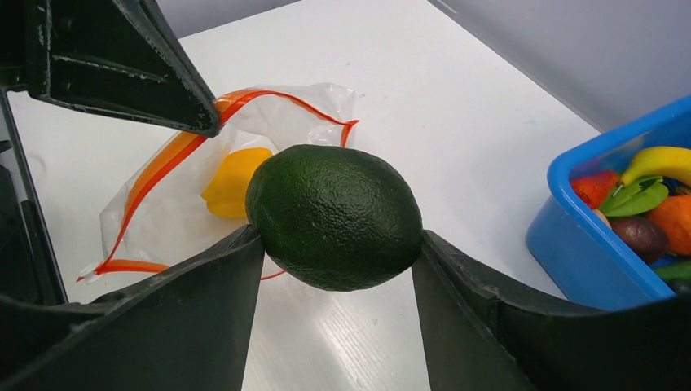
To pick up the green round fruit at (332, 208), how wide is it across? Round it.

about 2 in

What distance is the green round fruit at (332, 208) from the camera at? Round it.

about 5 in

